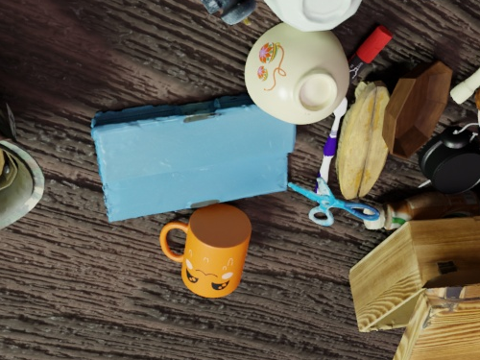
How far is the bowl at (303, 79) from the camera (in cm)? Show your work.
Edge pixels: (244, 75), (349, 75)
Physical size across the view ~ 11.6 cm
Size in pixels = 349 - 244 = 105 px
Focal length ~ 880 px
Depth = focal length * physical size / size in pixels = 880 * 11.6 / 105 = 97.2 cm
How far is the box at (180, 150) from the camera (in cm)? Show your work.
Edge pixels: (97, 166), (295, 131)
Physical size across the view ~ 23.8 cm
Size in pixels = sqrt((295 - 97)**2 + (166 - 131)**2) = 201 px
Depth = focal length * physical size / size in pixels = 880 * 23.8 / 201 = 104.2 cm
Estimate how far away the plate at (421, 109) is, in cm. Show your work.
Edge pixels: (438, 60), (391, 155)
Physical size across the view ~ 12.8 cm
Size in pixels = sqrt((438 - 391)**2 + (155 - 60)**2) = 106 px
Depth = focal length * physical size / size in pixels = 880 * 12.8 / 106 = 106.3 cm
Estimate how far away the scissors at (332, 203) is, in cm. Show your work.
Edge pixels: (289, 183), (377, 228)
Physical size across the view ~ 12.8 cm
Size in pixels = sqrt((377 - 289)**2 + (228 - 183)**2) = 99 px
Depth = focal length * physical size / size in pixels = 880 * 12.8 / 99 = 113.8 cm
